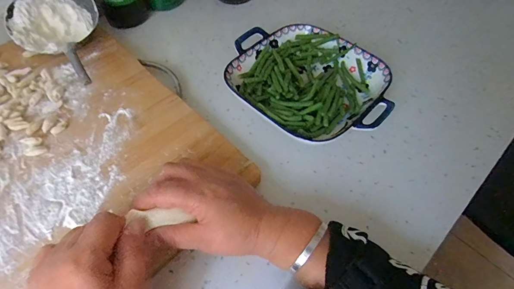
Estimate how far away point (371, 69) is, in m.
0.403
